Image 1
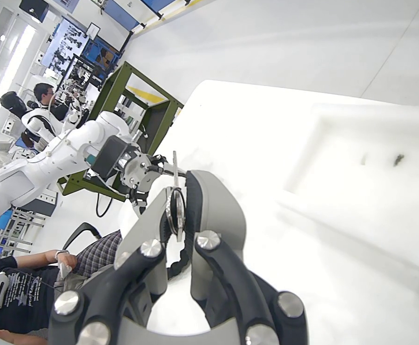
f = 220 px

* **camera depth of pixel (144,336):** 0.058 m.
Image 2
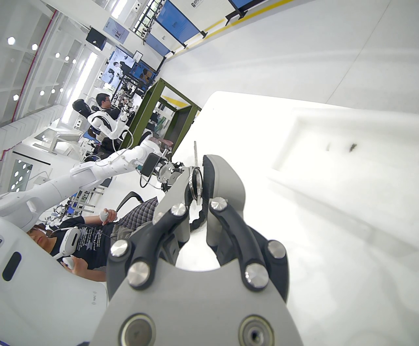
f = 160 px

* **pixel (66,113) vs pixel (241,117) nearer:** Pixel (241,117).
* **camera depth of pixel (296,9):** 1.482 m.
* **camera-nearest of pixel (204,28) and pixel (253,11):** Pixel (253,11).
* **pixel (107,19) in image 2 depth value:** 3.447 m.
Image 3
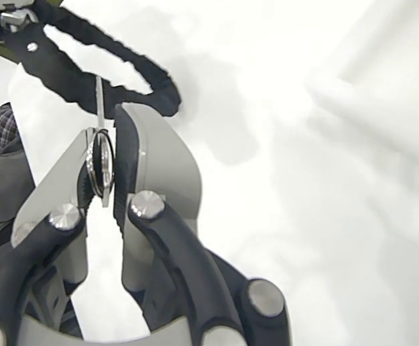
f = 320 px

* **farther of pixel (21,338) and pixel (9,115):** Pixel (9,115).
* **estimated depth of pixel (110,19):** 0.518 m.
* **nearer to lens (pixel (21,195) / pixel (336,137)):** Pixel (336,137).
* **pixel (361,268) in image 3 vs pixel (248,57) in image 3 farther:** Pixel (248,57) in image 3.
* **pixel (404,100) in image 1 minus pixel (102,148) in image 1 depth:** 0.534 m.
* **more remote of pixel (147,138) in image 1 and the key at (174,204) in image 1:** Pixel (147,138) in image 1.
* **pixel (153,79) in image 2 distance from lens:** 4.776 m.
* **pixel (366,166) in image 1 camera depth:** 0.303 m.
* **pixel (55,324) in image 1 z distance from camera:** 0.059 m.
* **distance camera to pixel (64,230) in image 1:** 3.212 m.
